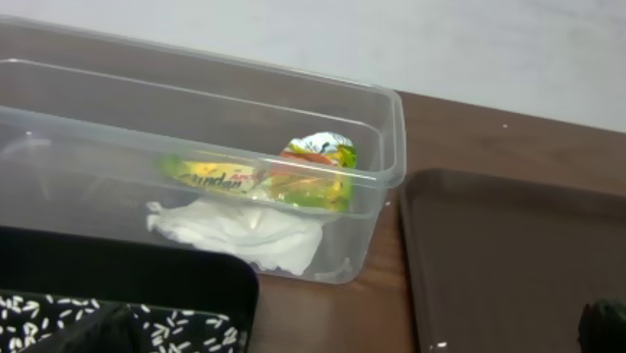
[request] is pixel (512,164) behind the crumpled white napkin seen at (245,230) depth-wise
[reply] yes
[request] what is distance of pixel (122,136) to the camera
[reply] approx. 0.260 meters
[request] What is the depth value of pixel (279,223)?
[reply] approx. 0.289 meters
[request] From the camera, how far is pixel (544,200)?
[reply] approx. 0.430 meters
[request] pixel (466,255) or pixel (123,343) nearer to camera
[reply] pixel (123,343)
